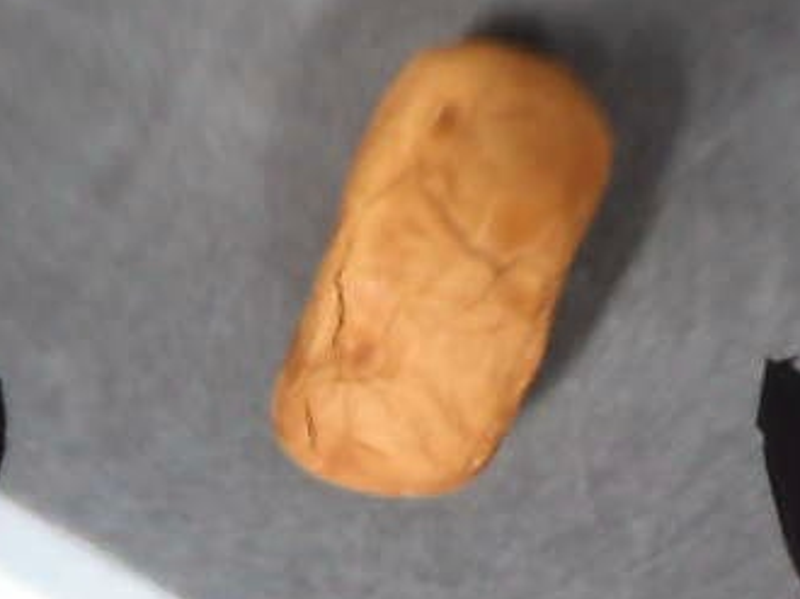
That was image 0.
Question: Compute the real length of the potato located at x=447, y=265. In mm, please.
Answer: I'd say 91 millimetres.

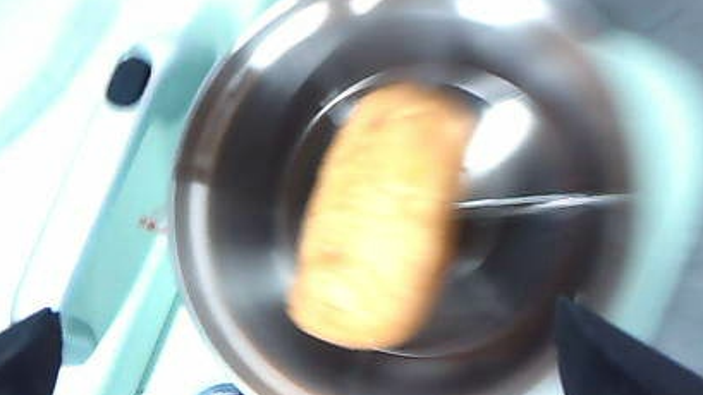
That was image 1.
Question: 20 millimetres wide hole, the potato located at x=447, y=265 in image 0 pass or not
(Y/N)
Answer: N

